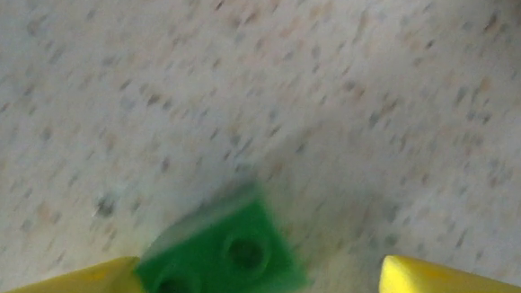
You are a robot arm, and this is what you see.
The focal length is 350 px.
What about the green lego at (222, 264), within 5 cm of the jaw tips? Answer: Yes
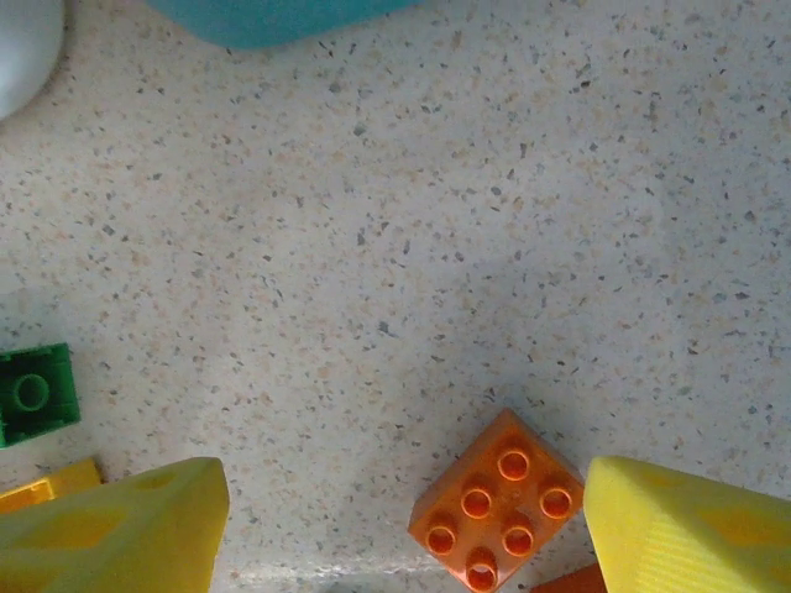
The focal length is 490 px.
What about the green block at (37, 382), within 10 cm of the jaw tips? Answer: No
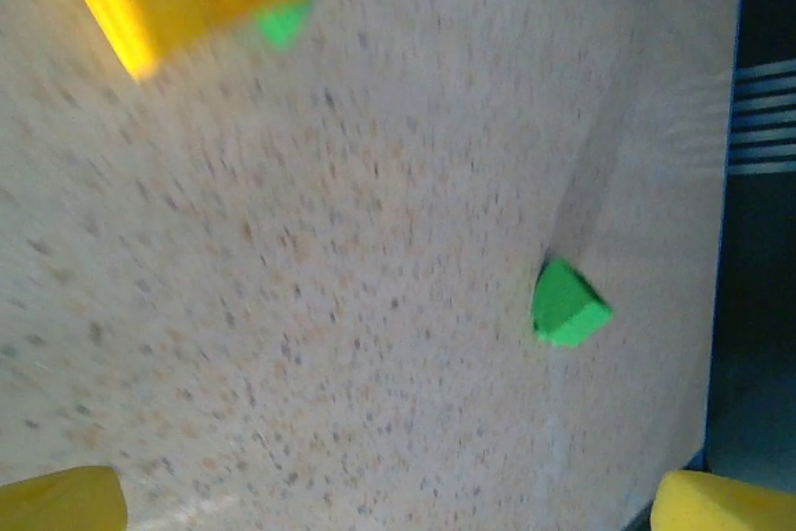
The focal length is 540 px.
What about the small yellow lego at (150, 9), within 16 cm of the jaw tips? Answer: Yes
